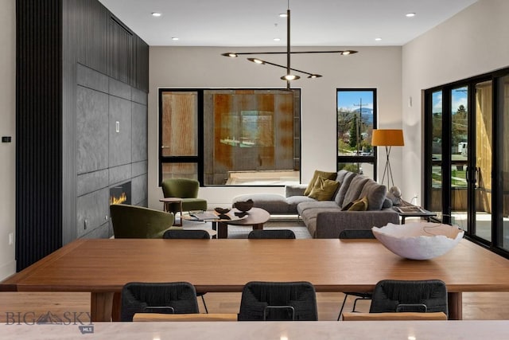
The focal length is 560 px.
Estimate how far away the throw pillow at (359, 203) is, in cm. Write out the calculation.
Endpoints: (348, 209), (367, 209)
Actual size ≈ 21.2 cm
Apparent size = 367 − 348 = 19 px
Distance = focal length × actual size / apparent size = 560 × 21.2 / 19 = 624.8 cm
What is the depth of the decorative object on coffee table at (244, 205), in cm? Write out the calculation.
Endpoints: (232, 206), (253, 202)
Actual size ≈ 26.3 cm
Apparent size = √((253 − 232)² + (206 − 202)²) = 21 px
Distance = focal length × actual size / apparent size = 560 × 26.3 / 21 = 701.3 cm
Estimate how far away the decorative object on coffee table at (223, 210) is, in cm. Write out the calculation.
Endpoints: (213, 209), (230, 210)
Actual size ≈ 20.0 cm
Apparent size = √((230 − 213)² + (210 − 209)²) = 17 px
Distance = focal length × actual size / apparent size = 560 × 20.0 / 17 = 658.8 cm
